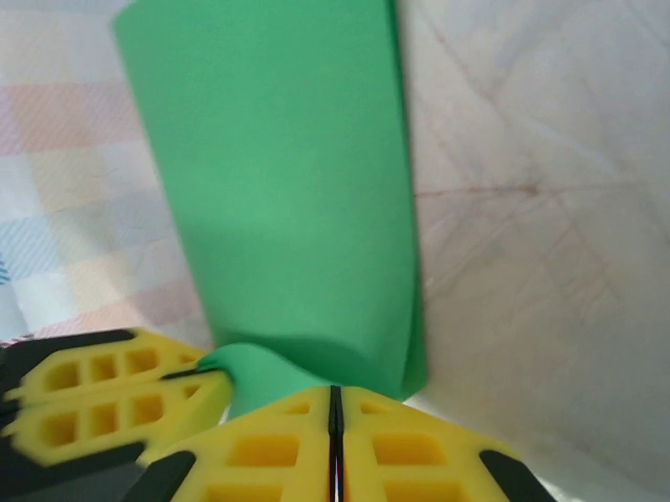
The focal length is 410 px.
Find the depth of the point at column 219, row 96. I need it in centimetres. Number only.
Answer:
10.9
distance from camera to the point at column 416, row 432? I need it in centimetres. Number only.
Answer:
6.9
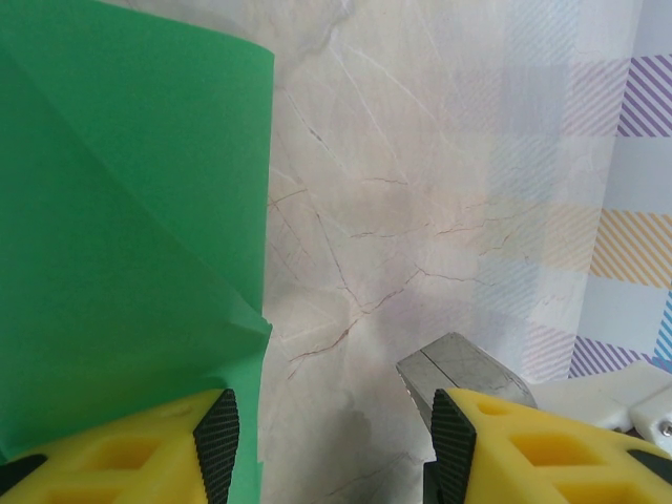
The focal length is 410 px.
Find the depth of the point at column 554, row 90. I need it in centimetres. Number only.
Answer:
24.6
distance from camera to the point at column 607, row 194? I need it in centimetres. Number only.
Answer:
50.1
